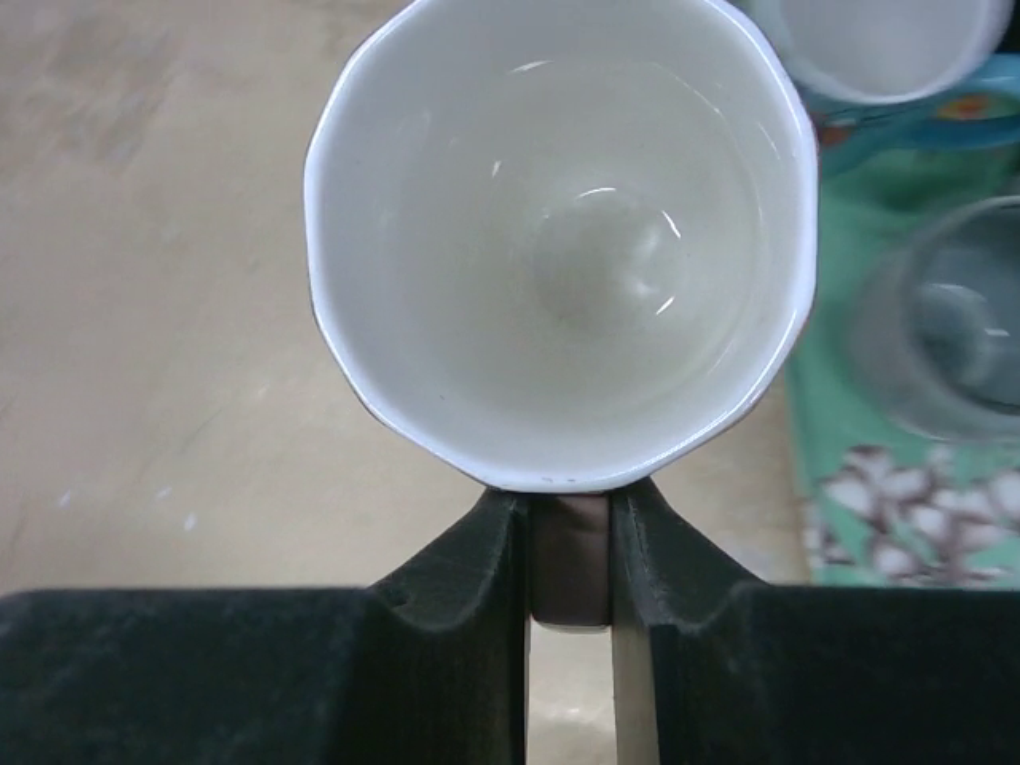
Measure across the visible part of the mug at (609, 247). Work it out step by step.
Real size ≈ 7.9 cm
Endpoints: (308, 247), (815, 247)
Apparent size = 815 − 308 = 507 px
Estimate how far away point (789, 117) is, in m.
0.10
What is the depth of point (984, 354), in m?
0.28
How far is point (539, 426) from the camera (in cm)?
12.7
